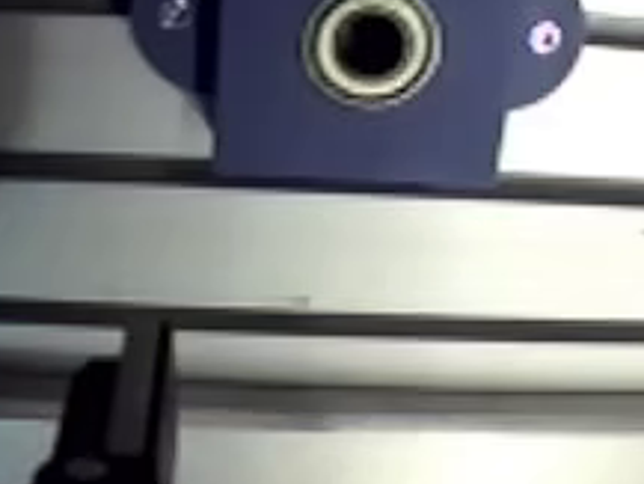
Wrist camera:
(1) Of the spot at (313, 253) and the bearing at (327, 40), which has the smaller depth?
Solution: The bearing at (327, 40).
(2) Say whether the spot at (351, 301) is located less than 70cm from the camera that shot this. Reply YES or NO.
Solution: YES.
(3) Which is closest to the camera between the spot at (280, 319) and the spot at (90, 105)?
Solution: The spot at (90, 105).
(4) What's the depth to the spot at (526, 126)?
Solution: 31.9cm.
(5) Tell me the distance from the viewpoint to the spot at (547, 366).
Solution: 36.5cm.
(6) Tell me the distance from the viewpoint to the spot at (360, 194).
Solution: 32.6cm.
(7) Any idea how far the spot at (360, 194) is from the bearing at (327, 40)?
Solution: 6.4cm.
(8) Roughly how far is the spot at (526, 126) from the spot at (313, 253) in the actual scene?
Solution: 7.3cm.
